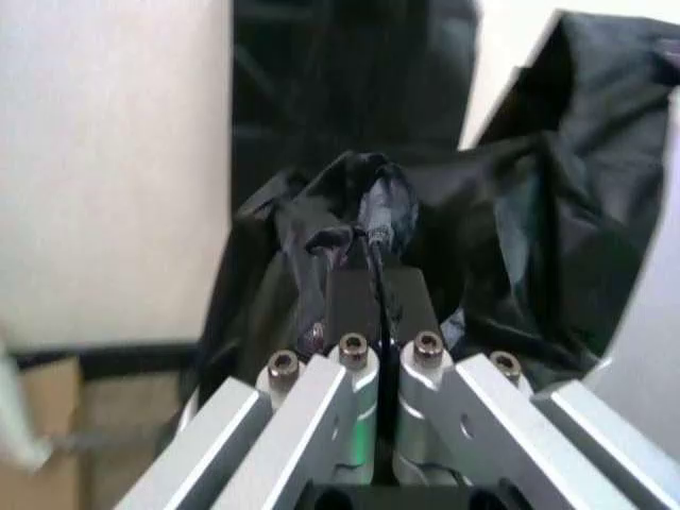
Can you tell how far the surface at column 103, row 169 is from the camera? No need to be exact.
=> 16 inches
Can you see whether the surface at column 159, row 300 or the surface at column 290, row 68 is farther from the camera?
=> The surface at column 159, row 300
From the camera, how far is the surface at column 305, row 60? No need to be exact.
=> 15 inches
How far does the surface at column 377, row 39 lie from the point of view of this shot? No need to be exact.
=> 16 inches
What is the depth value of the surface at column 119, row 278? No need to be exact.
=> 18 inches
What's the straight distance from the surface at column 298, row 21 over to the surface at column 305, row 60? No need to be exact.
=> 1 inch
